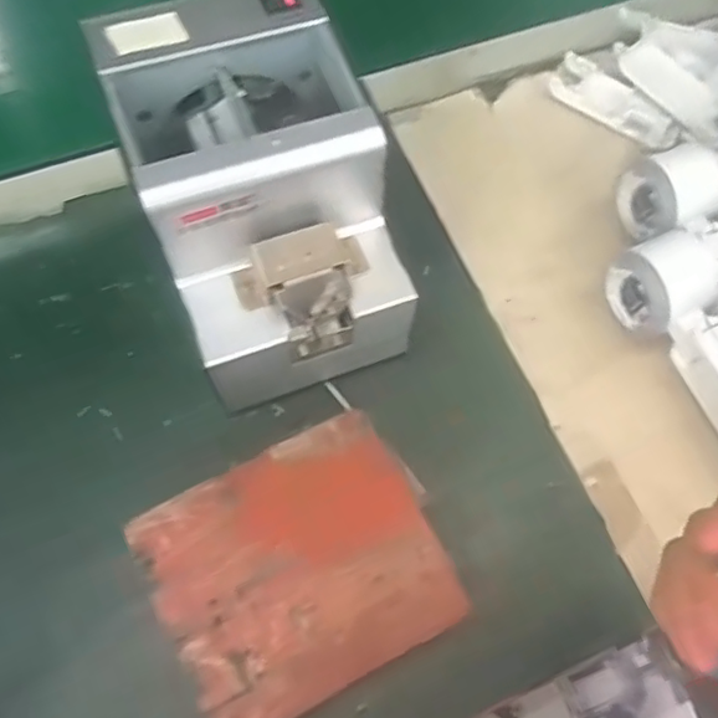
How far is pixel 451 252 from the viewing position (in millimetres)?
488

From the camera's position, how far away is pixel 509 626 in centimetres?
40.0

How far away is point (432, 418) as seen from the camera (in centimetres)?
44.4

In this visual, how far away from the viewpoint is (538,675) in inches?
15.26

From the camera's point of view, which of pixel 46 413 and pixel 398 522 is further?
pixel 46 413

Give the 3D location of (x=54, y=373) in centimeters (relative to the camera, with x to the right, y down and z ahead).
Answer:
(-19.3, 1.0, 45.6)

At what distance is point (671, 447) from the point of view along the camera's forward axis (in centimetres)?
42.8

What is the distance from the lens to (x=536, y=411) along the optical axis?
44.3 centimetres

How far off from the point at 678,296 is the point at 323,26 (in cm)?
27.3

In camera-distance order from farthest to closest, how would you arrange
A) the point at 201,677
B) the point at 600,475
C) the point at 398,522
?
the point at 600,475, the point at 398,522, the point at 201,677

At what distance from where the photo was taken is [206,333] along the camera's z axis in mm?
375

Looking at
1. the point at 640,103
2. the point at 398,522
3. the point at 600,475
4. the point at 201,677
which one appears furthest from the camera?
the point at 640,103

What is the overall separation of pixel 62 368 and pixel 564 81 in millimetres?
426

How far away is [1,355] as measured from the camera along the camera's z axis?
1.496 feet

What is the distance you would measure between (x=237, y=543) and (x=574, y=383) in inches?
9.20

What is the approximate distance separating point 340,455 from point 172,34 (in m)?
0.237

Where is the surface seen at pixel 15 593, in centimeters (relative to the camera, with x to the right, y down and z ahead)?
(-20.4, 14.1, 42.3)

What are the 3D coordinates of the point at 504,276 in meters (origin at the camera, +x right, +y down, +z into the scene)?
(0.104, -0.058, 0.490)

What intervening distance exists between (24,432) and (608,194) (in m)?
0.433

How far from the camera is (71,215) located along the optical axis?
1.592 ft

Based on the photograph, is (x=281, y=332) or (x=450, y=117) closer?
(x=281, y=332)

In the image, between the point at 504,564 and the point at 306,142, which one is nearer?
the point at 306,142

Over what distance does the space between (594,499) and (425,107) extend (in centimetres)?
32.1
